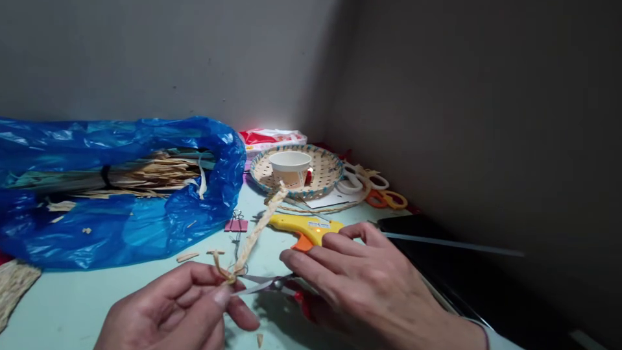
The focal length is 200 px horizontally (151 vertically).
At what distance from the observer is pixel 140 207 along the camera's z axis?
0.279 metres

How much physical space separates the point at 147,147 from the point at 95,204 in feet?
0.503

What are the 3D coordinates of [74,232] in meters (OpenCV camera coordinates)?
(-0.315, 0.106, 0.197)

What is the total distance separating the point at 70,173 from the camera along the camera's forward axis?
24.9 centimetres

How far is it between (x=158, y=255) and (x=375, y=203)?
339mm

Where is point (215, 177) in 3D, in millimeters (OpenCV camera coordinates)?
(-141, 5, 279)

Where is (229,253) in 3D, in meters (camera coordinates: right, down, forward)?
(-0.102, 0.135, 0.241)

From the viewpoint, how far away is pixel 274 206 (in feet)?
0.627

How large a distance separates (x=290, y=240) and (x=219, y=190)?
0.454ft

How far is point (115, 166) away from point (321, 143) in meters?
0.496

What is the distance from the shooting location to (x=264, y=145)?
461mm

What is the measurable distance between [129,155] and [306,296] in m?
0.350

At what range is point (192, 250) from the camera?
0.754 feet

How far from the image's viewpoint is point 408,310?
0.146 meters

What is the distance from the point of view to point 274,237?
0.283 metres

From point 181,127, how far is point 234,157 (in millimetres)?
131

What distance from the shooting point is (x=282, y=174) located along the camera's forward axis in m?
0.352

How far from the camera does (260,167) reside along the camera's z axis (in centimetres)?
42.2
